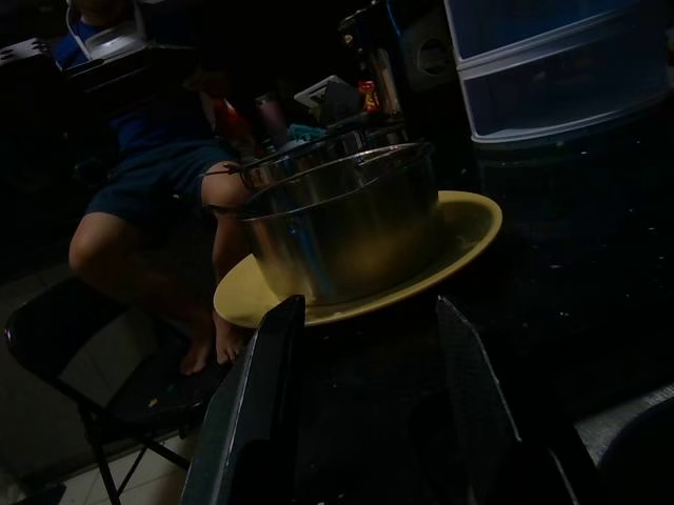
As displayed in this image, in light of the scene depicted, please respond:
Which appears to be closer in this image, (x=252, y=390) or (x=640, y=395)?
(x=252, y=390)

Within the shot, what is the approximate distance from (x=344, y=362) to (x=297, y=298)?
11.5 centimetres

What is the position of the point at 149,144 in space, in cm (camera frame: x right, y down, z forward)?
(-46.1, -23.6, 104.5)

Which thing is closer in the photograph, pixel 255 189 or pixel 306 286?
pixel 306 286

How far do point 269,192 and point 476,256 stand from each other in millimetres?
173

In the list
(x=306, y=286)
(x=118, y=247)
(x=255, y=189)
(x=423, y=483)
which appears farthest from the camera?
(x=118, y=247)

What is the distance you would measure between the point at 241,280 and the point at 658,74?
480mm

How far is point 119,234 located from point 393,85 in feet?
2.288

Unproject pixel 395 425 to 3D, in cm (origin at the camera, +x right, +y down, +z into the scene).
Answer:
(2.2, 7.0, 16.2)

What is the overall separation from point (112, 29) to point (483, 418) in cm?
134.9

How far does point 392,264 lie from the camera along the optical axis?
0.249 metres

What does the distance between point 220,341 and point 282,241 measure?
101.9 centimetres

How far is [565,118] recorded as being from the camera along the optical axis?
47.7cm

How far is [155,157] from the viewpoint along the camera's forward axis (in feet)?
3.362

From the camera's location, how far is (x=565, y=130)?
0.474 metres

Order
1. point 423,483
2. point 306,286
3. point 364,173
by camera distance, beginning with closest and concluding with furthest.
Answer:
point 423,483 → point 306,286 → point 364,173

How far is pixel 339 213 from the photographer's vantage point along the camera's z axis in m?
0.235

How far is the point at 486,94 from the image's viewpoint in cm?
53.6

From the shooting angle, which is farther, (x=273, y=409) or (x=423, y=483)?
(x=423, y=483)

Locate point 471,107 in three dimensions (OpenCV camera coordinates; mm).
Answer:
(177, -178, 573)

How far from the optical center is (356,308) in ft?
0.706

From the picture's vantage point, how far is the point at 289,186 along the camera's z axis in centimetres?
34.1

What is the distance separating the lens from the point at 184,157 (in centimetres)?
100.6
